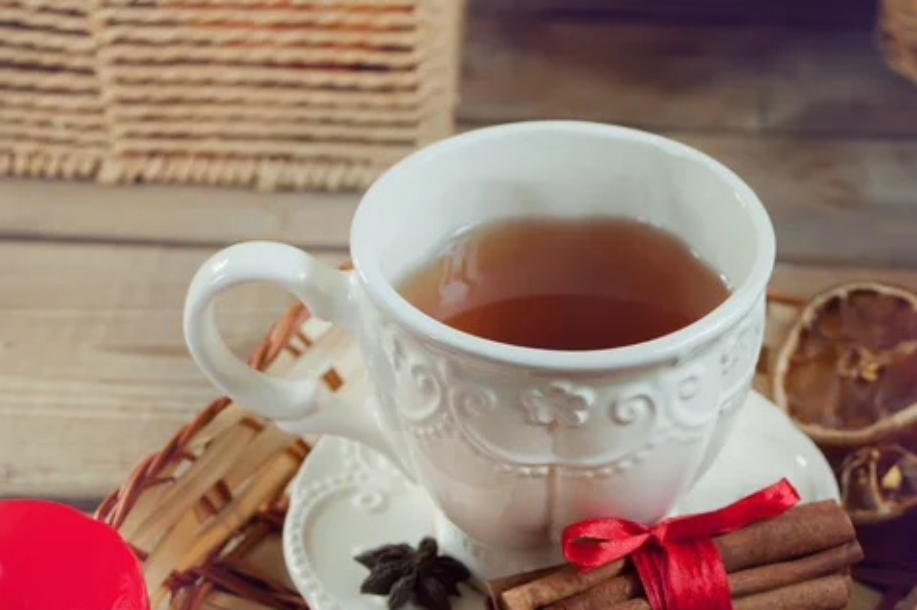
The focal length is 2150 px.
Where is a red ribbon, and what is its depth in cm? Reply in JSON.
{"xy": [679, 564], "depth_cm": 48.1}
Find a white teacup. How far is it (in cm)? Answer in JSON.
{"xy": [497, 393], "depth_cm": 44.8}
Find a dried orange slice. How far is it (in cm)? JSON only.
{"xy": [865, 364], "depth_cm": 56.3}
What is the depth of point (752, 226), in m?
0.481
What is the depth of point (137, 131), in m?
0.688
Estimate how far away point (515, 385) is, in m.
0.446
